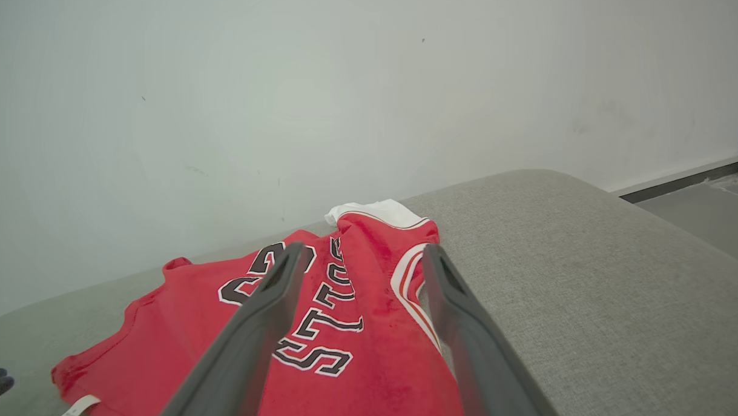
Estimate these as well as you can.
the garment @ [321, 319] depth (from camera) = 10 inches
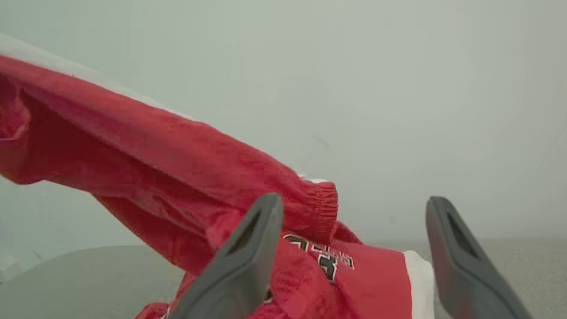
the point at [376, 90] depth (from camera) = 24 inches
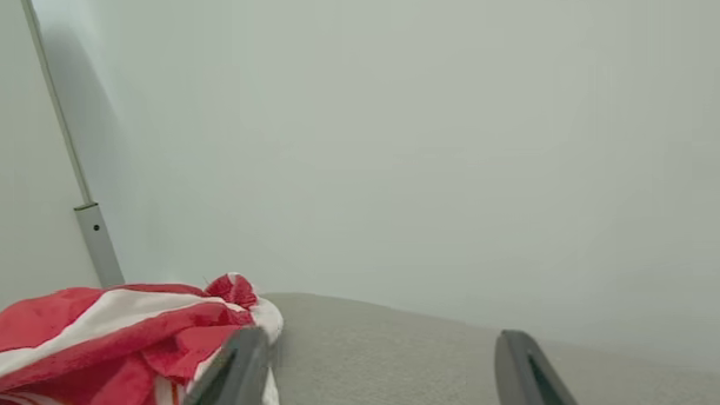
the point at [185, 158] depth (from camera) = 41 inches
